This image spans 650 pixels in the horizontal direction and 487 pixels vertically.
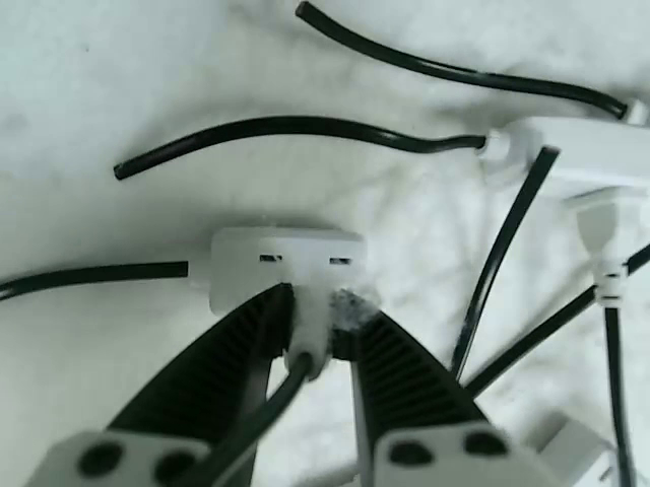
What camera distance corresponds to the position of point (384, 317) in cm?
12.0

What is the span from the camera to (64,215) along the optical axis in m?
0.155

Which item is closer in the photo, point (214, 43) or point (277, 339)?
point (277, 339)

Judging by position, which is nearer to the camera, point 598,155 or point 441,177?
point 598,155

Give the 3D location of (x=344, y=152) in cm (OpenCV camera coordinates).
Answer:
(0.9, -3.1, 17.1)

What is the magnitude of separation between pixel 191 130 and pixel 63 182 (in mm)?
45

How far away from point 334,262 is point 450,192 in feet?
0.187

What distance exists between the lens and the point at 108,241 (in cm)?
15.7

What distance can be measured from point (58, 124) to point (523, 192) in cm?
15.3

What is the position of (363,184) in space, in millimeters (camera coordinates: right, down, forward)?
(16, -20, 172)

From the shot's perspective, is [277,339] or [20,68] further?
[20,68]

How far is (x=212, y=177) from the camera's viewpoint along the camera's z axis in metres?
0.163

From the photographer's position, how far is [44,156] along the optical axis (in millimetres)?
153

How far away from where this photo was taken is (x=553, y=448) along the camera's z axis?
17.6 centimetres

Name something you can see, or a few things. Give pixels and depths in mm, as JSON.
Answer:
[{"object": "white socket", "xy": [239, 273], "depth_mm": 153}, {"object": "small white plug", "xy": [309, 335], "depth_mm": 115}]

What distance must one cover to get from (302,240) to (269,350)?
46 mm

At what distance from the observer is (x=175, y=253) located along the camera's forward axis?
0.161m

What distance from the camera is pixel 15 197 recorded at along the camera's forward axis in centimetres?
15.2
